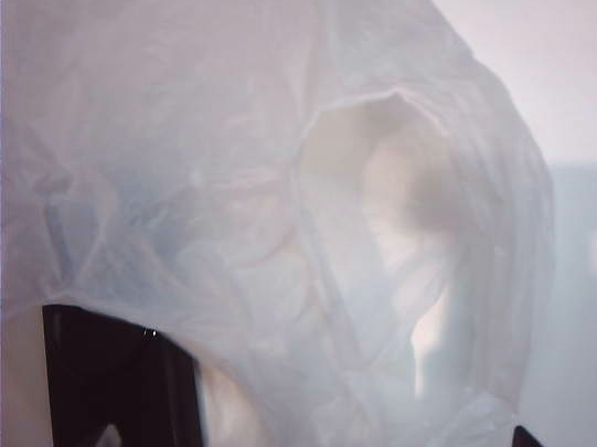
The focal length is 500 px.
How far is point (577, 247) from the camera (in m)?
0.199
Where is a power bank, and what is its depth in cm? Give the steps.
Pixel: (119, 393)
Edges: (48, 396), (197, 383)
Size in pixels = sqrt((197 - 48)^2 + (396 - 383)^2) = 150 px
Actual size: about 7.2 cm
Depth = focal length * actual size / size in pixels = 500 * 7.2 / 150 = 24.0 cm
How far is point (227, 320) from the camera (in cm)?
22.2
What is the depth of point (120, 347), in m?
0.224
